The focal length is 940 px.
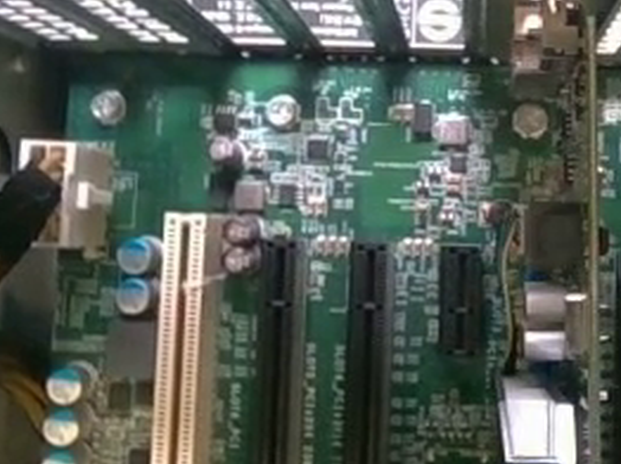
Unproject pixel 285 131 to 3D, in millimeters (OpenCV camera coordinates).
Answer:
(-5, -24, 224)

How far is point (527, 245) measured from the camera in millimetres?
166

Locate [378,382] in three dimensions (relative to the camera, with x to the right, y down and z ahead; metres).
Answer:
(0.016, 0.034, 0.218)

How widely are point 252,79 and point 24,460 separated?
105mm

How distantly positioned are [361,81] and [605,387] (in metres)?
0.091

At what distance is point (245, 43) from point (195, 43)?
0.037 feet

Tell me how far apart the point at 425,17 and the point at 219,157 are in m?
0.058

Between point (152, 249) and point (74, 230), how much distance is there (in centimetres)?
1.9

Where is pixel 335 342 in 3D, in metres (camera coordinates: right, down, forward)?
(0.006, 0.025, 0.221)

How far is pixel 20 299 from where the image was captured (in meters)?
0.225

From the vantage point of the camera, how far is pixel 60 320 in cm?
23.2

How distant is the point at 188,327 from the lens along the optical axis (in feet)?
0.703

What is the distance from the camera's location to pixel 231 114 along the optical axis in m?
0.227

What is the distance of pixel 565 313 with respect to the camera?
0.158 metres

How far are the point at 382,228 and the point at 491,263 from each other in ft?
0.088

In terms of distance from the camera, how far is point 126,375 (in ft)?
0.744

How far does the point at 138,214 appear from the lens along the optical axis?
23.0 cm

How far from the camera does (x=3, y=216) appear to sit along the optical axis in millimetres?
174
